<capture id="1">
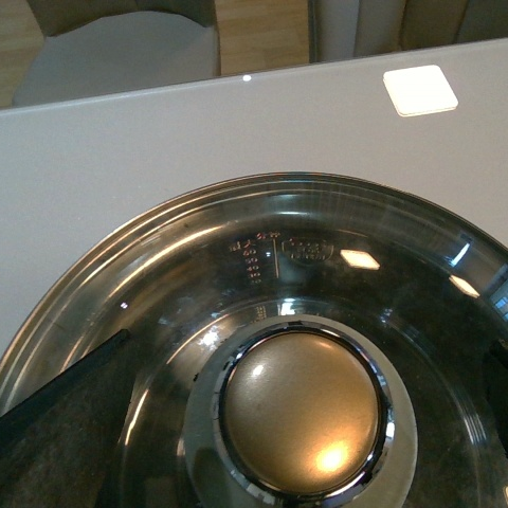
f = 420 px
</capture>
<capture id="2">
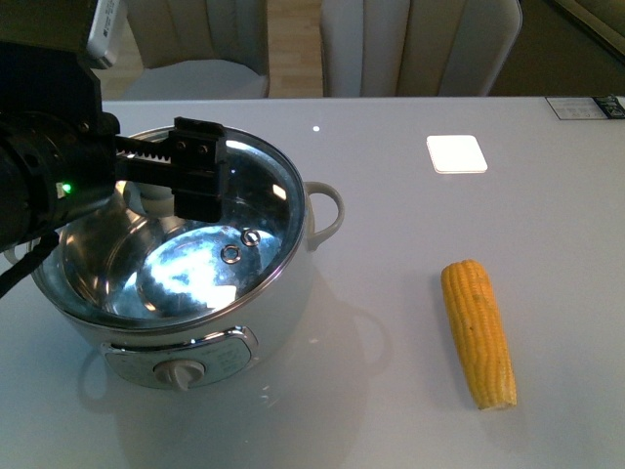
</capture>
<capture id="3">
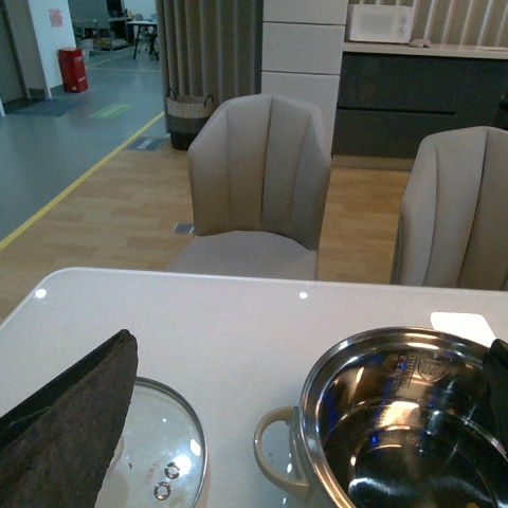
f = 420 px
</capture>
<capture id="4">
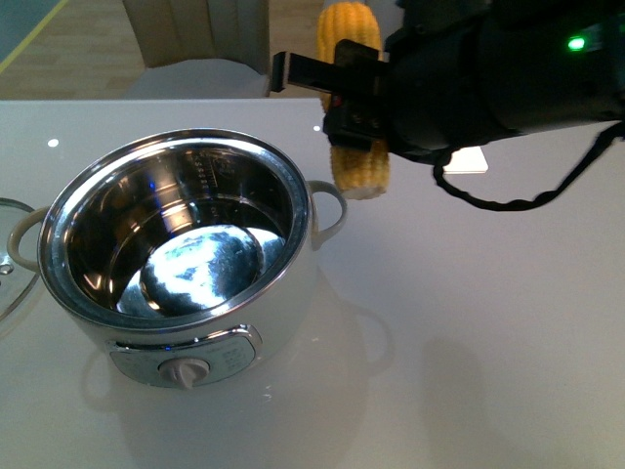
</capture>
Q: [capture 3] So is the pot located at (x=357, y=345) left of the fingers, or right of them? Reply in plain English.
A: For the pot located at (x=357, y=345), it's right.
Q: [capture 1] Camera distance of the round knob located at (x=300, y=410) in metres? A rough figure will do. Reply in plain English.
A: It's about 0.10 m away.
